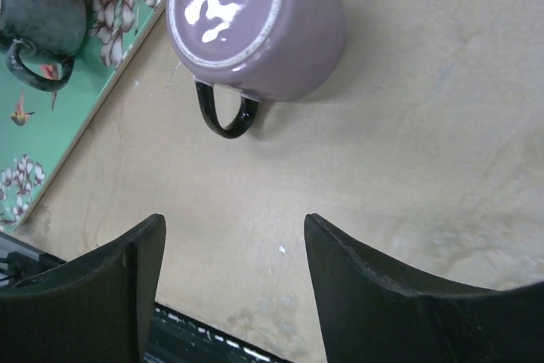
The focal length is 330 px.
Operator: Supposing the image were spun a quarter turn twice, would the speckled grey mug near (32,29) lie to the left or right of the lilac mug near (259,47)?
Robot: Right
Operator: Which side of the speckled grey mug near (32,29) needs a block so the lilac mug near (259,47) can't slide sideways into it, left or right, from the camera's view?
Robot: Right
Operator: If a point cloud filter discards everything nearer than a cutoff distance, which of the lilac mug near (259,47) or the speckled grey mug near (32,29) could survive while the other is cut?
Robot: The speckled grey mug
